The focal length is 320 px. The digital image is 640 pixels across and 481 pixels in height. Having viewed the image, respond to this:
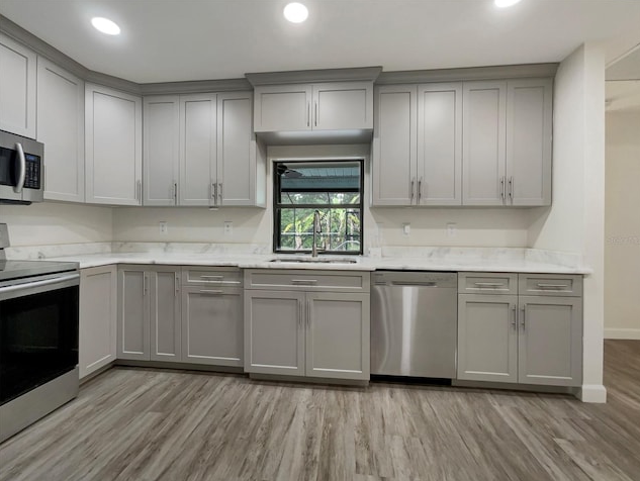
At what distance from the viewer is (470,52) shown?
235 cm

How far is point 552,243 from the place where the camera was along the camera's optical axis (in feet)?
8.37

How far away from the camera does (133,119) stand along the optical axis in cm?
297

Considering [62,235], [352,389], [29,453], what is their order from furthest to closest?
[62,235], [352,389], [29,453]

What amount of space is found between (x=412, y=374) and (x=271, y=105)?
2477 mm

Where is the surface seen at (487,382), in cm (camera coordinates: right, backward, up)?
(126, -235, -106)

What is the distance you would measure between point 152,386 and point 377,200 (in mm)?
2326

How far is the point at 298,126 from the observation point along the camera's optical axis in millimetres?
2714

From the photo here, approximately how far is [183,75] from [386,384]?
3.10 m

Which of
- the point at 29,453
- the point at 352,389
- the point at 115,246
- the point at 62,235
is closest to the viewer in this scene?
the point at 29,453

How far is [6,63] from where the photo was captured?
210 centimetres

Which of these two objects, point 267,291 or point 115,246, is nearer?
point 267,291

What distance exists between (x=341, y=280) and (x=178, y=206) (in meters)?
1.80

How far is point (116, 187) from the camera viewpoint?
2882 millimetres

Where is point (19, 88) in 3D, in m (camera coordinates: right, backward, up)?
(-2.07, -2.18, 1.05)

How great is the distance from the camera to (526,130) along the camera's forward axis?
260cm

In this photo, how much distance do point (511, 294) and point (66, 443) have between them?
2.94m

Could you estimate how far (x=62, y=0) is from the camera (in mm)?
1889

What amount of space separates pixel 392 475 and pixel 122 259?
8.39ft

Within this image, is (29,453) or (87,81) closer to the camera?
(29,453)

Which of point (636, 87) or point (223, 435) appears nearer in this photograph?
point (223, 435)

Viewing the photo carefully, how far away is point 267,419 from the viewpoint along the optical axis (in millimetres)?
1989

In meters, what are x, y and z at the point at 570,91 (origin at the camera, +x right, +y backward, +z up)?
(1.89, -2.36, 1.12)
